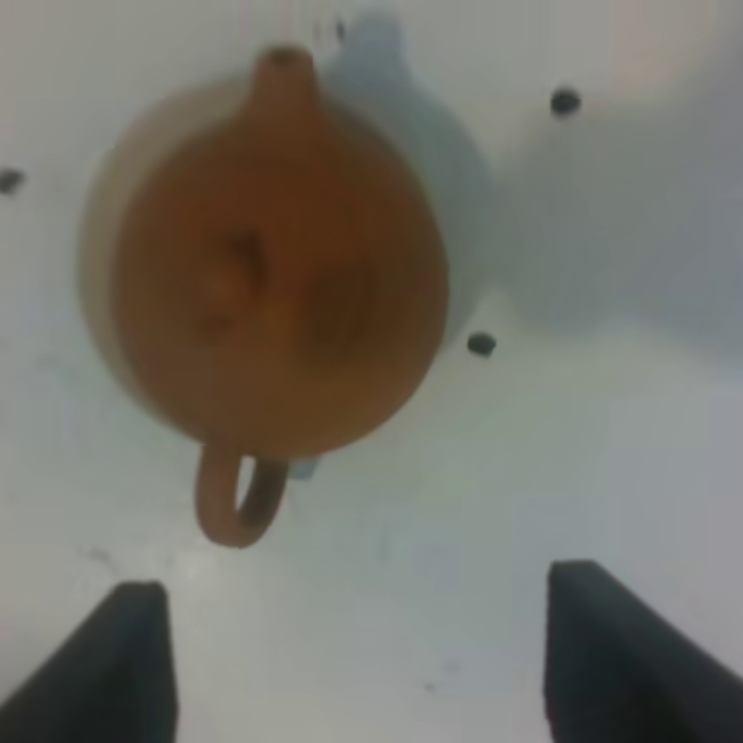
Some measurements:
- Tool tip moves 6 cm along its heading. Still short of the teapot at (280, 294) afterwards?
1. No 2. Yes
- 2
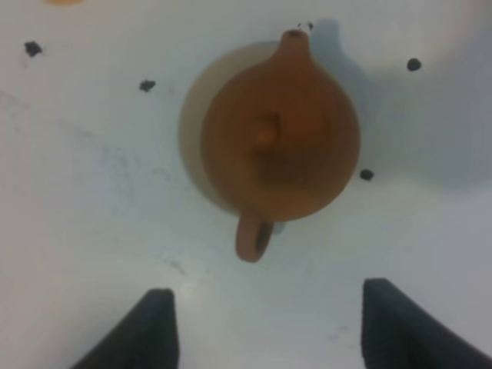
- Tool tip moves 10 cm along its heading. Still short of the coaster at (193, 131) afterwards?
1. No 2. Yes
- 2
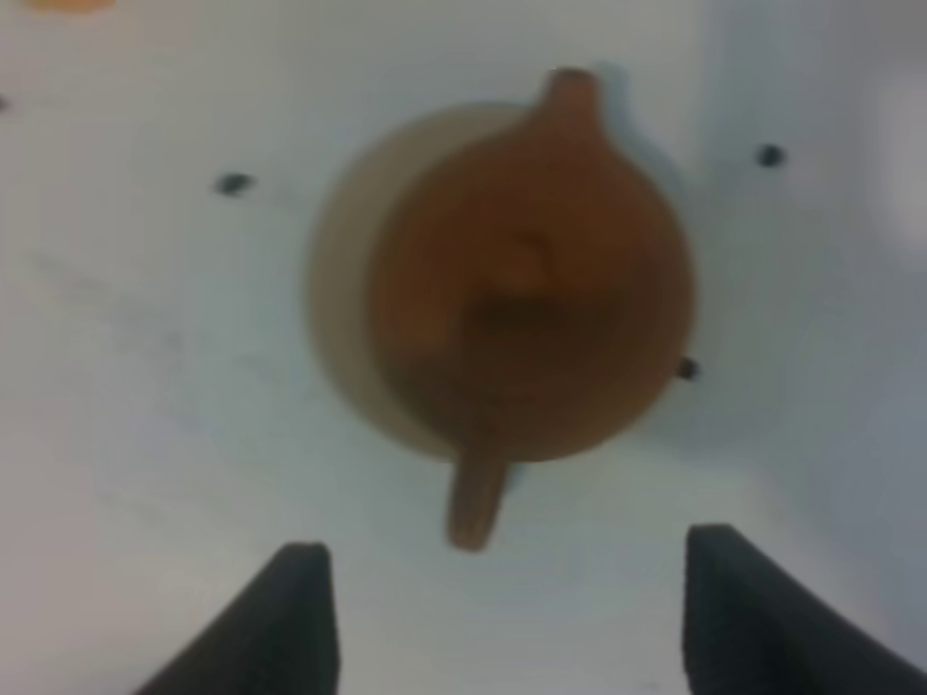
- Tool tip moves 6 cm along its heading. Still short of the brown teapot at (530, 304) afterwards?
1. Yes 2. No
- 1
